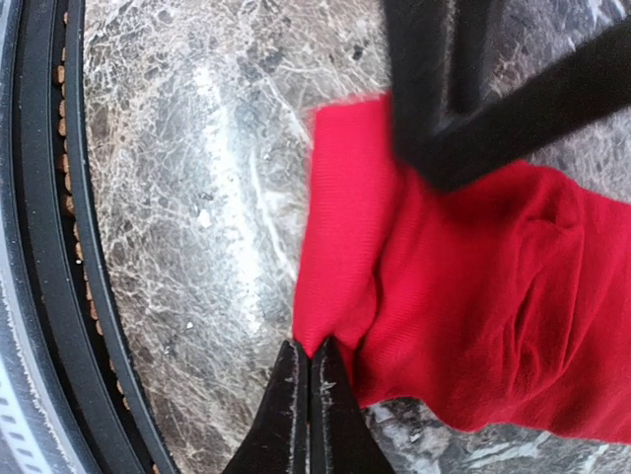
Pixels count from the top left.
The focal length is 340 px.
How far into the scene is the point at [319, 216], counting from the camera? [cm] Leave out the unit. 8.0
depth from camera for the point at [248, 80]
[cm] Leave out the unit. 9.4
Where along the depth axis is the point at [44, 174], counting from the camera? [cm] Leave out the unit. 10.4
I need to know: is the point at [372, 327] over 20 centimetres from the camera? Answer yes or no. No
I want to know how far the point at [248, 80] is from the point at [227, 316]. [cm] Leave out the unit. 7.2
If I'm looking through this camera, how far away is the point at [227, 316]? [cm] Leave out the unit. 9.9
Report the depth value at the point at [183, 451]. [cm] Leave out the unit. 10.5
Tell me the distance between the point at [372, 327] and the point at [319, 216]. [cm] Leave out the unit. 3.3
